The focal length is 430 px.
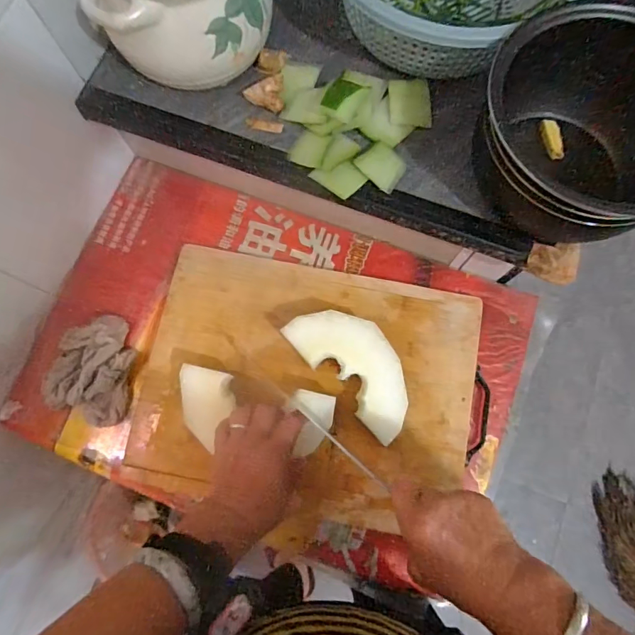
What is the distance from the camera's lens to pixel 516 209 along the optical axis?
433mm

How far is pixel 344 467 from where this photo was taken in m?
0.51

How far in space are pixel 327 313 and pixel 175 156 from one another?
1.133ft

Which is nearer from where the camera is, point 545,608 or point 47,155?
point 545,608

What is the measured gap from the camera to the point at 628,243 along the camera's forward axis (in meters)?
1.21

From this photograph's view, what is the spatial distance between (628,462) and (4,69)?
157.0 centimetres

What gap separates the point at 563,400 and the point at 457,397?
890 millimetres

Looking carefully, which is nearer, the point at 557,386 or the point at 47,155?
the point at 47,155

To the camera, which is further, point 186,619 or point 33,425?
point 33,425

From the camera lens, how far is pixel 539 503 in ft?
3.88

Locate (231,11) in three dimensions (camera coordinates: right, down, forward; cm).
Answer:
(-8.3, -29.6, 41.3)

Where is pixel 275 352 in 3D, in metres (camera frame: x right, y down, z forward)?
(-0.053, 0.044, 0.539)

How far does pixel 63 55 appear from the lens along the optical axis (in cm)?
45.3

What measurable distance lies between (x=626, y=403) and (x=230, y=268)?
1.25 metres

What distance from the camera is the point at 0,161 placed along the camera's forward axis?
432 mm

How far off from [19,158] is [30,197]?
4.6 cm

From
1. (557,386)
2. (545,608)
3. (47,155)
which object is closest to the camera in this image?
(545,608)

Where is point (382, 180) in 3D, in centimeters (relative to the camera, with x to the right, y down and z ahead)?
(7.0, -14.6, 45.7)

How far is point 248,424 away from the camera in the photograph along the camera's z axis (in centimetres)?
44.3

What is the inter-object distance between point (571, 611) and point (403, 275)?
0.39m

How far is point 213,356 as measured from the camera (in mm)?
535

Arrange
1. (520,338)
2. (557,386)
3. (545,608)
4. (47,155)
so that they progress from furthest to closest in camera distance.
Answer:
(557,386), (520,338), (47,155), (545,608)

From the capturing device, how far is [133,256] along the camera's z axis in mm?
586
